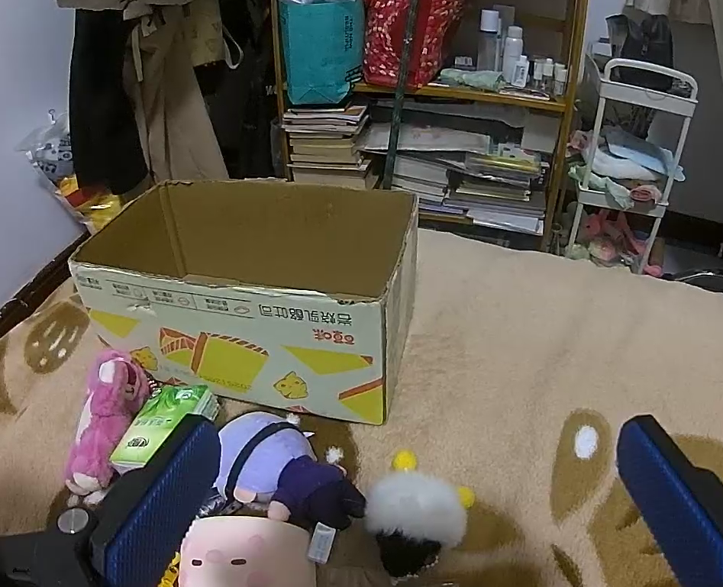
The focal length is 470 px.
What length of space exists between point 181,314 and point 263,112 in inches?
39.13

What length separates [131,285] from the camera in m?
0.297

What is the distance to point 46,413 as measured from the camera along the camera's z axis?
345 mm

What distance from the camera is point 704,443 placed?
0.929 feet

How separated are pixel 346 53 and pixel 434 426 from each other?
34.51 inches

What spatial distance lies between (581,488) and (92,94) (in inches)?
44.53

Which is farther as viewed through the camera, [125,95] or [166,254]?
[125,95]

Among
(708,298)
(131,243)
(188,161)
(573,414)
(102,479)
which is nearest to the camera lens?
(102,479)

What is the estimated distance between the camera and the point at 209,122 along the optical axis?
1.057 m

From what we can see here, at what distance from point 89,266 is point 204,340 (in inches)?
4.08

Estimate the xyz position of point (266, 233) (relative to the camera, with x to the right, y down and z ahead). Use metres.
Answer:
(-0.086, -0.053, 0.418)

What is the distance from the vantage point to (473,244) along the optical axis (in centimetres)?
51.5

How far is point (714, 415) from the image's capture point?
301mm

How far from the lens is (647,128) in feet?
3.064

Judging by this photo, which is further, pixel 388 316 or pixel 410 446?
pixel 410 446

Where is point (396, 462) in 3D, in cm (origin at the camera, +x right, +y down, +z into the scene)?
(2.1, 10.8, 28.7)

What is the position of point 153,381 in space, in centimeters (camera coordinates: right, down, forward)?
(-17.3, 7.2, 35.8)

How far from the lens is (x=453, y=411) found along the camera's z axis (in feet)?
1.095

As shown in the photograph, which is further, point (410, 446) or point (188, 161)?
point (188, 161)

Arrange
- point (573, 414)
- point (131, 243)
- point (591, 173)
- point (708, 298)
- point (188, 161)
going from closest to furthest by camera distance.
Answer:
point (573, 414) < point (131, 243) < point (708, 298) < point (591, 173) < point (188, 161)

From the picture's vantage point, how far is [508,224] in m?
1.106

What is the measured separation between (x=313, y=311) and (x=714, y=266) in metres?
1.284

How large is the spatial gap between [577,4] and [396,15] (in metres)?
0.382
